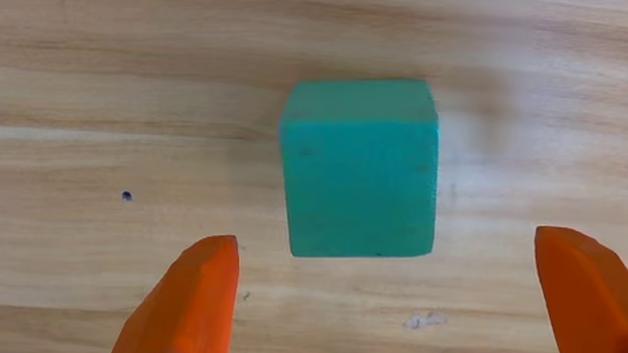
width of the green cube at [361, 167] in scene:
4cm
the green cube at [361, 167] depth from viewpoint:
14cm
